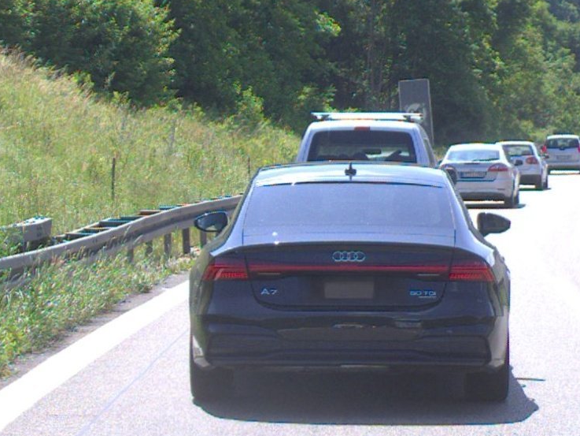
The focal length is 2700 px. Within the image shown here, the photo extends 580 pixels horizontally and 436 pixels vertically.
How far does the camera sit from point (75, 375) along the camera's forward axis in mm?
17852

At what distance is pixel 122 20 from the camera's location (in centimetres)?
7937

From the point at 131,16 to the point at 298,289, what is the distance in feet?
214

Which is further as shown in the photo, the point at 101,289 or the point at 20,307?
the point at 101,289

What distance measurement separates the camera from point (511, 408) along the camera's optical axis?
15.6 metres

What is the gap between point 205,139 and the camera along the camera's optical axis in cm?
6864

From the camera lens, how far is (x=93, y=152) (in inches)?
2078

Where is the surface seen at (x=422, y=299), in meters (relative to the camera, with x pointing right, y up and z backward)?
(0.73, -0.44, -14.77)

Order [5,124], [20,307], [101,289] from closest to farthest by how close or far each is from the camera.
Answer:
1. [20,307]
2. [101,289]
3. [5,124]

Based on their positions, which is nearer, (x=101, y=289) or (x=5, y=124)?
(x=101, y=289)

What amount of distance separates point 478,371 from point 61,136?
38491mm

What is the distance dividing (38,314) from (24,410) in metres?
4.12

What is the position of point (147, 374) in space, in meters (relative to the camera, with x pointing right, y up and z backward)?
(-0.95, -1.03, -17.98)

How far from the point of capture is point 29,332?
59.3 feet

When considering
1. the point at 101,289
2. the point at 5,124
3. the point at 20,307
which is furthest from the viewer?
the point at 5,124

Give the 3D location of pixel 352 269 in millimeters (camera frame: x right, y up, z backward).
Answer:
(344, -277, -14738)

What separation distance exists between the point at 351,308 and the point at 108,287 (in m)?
8.19

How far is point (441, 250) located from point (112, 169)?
37.4 metres

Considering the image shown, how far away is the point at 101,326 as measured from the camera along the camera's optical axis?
22428 mm

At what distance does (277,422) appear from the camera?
1487cm

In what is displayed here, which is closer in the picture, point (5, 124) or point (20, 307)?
point (20, 307)

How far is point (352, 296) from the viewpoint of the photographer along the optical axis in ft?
48.8

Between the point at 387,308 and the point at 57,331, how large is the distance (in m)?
5.68
